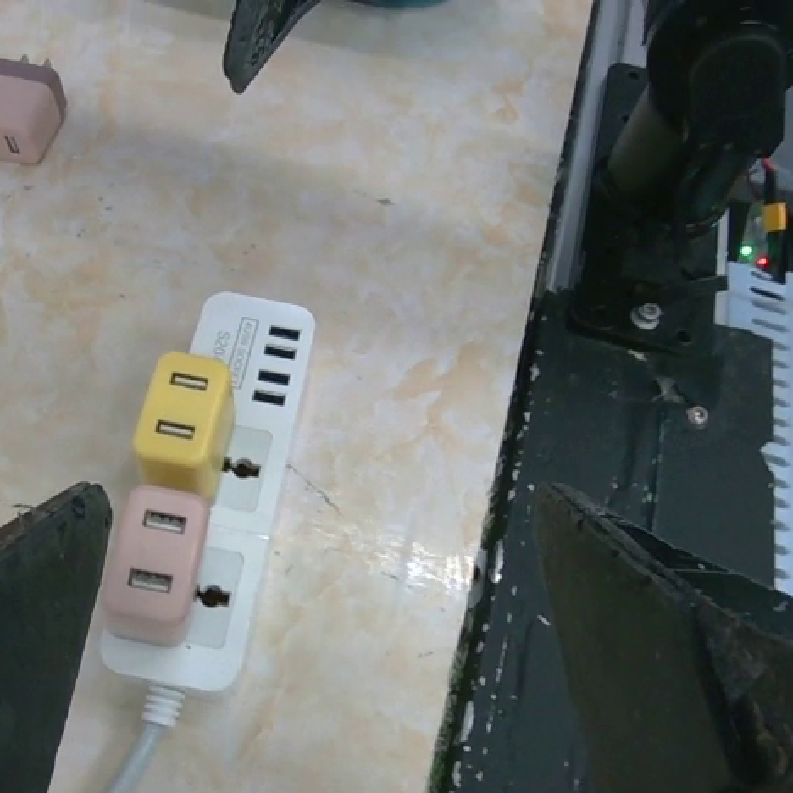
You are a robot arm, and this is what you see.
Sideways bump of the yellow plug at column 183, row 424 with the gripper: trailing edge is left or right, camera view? right
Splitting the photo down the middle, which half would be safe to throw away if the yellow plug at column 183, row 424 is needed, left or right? right
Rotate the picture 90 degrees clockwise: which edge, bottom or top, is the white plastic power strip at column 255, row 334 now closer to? top
